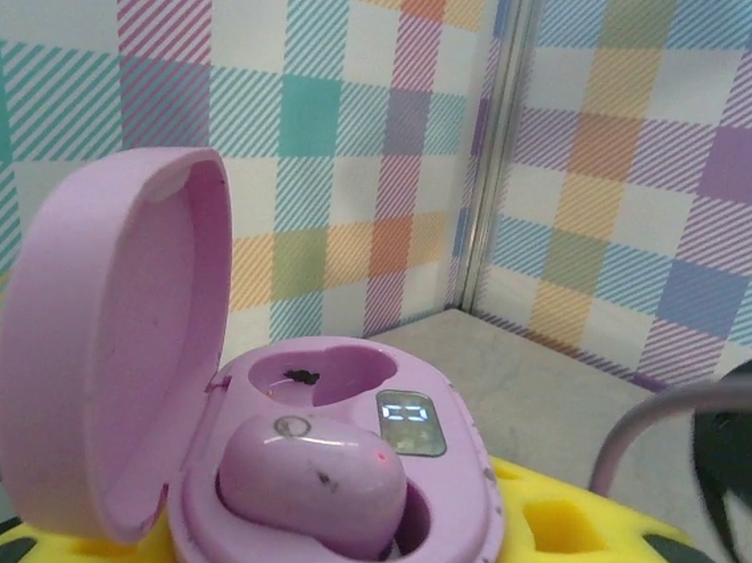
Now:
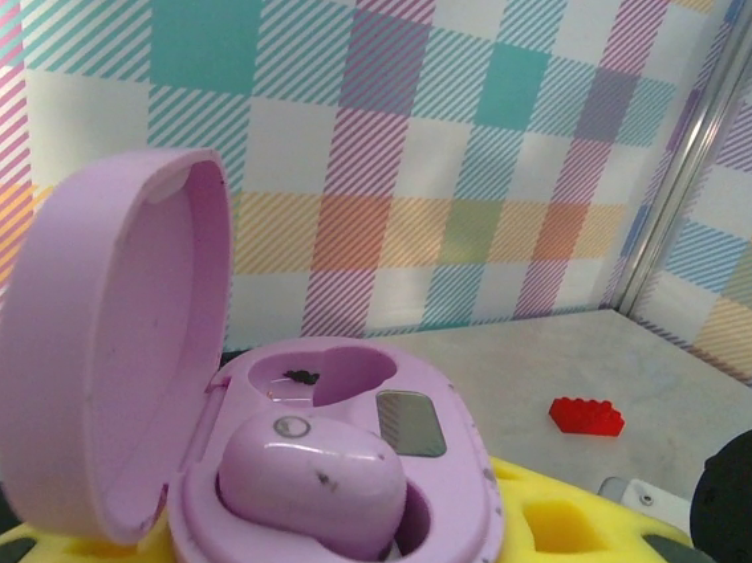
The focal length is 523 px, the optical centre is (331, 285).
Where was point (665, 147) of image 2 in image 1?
[469, 153]
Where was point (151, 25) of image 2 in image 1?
out of view
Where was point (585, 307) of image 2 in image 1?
[431, 311]
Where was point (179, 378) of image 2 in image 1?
on the gripper
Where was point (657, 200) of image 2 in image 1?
[473, 201]
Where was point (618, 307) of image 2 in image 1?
[461, 305]
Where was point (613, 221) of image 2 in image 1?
[439, 227]
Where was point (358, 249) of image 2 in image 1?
hidden
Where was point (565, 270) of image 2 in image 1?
[404, 280]
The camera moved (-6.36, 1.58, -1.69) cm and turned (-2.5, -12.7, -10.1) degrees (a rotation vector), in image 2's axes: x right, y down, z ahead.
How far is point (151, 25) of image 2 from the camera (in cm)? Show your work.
Same point in image 1: out of view, so can't triangulate
Depth ~ 40.5 cm
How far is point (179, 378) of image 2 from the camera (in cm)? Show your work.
Same point in image 1: it moves with the camera, so can't triangulate
Depth ~ 9.5 cm
